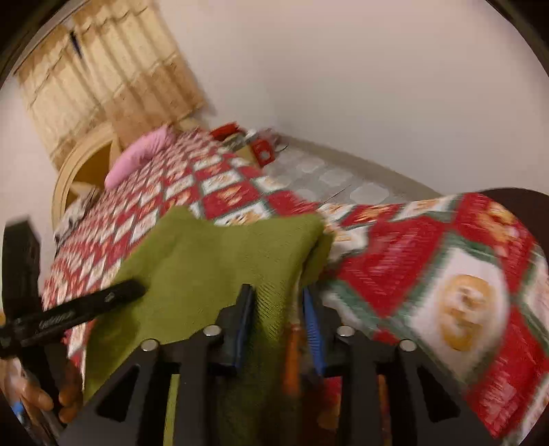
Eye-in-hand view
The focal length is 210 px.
(1) Tell me which of the point at (450, 216) and the point at (168, 147) is more distant from the lens.
Solution: The point at (168, 147).
(2) Could you tell me how far apart the point at (450, 216) and the point at (214, 165) really are?
Solution: Roughly 547 millimetres.
(3) Would you say the point at (214, 165) is behind the point at (147, 103), depth-wise, from the camera's view? True or false?
Solution: False.
